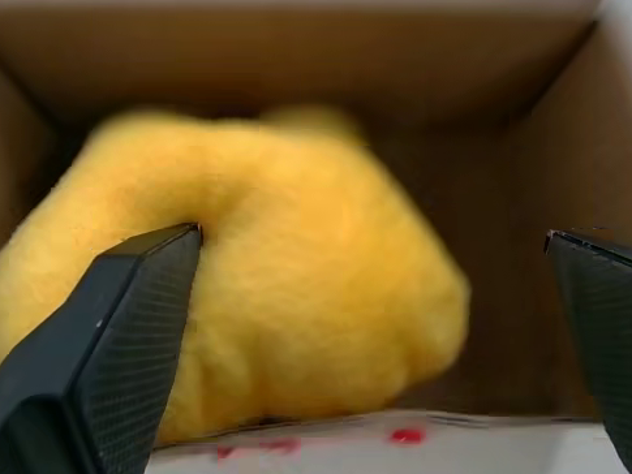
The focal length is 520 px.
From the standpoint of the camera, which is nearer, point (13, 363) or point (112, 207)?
point (13, 363)

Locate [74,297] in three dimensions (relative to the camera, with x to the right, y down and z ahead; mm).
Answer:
(-33, 8, 71)

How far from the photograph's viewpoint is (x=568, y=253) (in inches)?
3.74

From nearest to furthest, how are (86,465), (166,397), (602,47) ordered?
(86,465) < (166,397) < (602,47)

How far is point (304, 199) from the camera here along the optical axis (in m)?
0.101

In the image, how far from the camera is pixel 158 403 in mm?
82

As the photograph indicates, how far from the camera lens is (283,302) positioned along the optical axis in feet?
0.313

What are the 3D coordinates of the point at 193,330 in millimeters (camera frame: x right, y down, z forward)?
(-23, 17, 97)

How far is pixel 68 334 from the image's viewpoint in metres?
0.063

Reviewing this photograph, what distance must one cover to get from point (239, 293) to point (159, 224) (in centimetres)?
2.1

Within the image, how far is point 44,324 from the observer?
68mm

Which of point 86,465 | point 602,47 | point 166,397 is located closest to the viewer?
point 86,465

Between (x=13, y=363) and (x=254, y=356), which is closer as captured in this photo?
(x=13, y=363)

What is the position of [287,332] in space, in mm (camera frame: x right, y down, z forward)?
(-5, 18, 96)

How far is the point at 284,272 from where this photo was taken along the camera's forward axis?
0.317 ft

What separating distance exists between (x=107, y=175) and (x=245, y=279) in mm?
36

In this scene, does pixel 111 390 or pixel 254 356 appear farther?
pixel 254 356

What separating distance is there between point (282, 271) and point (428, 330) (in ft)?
0.109

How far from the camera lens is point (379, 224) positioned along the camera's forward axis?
0.103 metres

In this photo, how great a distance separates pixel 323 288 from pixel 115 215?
0.043m

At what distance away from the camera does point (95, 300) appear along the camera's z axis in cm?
6.8
